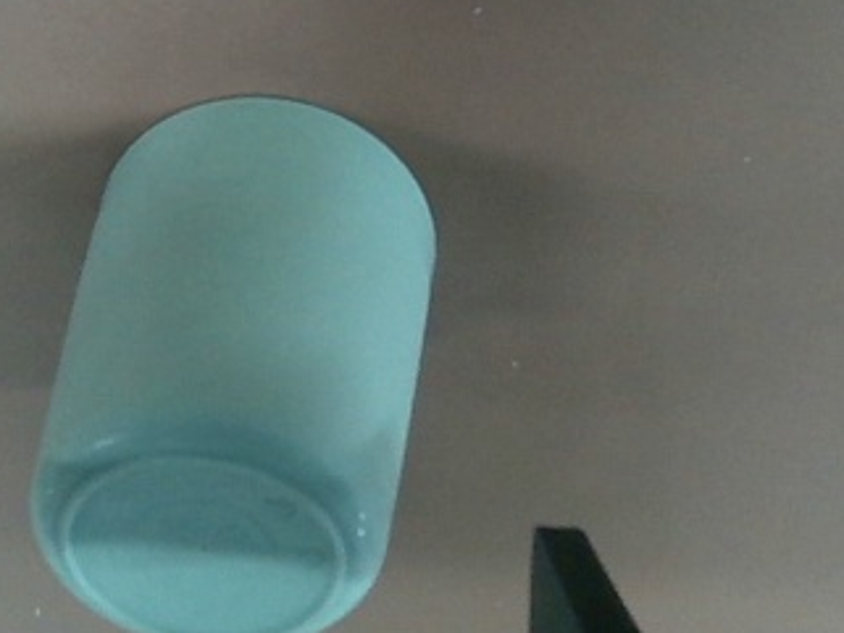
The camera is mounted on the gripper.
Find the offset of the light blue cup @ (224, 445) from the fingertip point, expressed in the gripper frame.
left by 0.1cm, then up by 2.4cm, then back by 1.7cm
